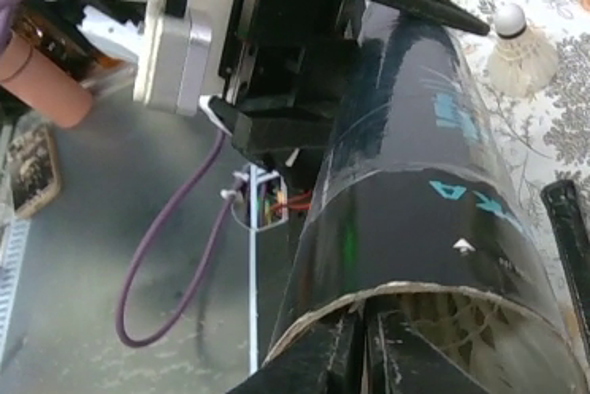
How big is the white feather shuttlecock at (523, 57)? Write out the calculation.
Actual size ≈ 6.8 cm
Edges: (518, 98), (528, 25)
Apparent size = √((528 − 518)² + (98 − 25)²) = 74 px
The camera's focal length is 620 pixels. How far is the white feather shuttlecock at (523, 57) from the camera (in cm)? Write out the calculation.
Depth = focal length × actual size / apparent size = 620 × 6.8 / 74 = 57.0 cm
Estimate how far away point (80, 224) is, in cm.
75.6
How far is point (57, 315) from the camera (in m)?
0.701
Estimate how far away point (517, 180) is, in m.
0.546
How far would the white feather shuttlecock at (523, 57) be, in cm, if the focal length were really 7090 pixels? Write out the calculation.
Depth = focal length × actual size / apparent size = 7090 × 6.8 / 74 = 651.5 cm
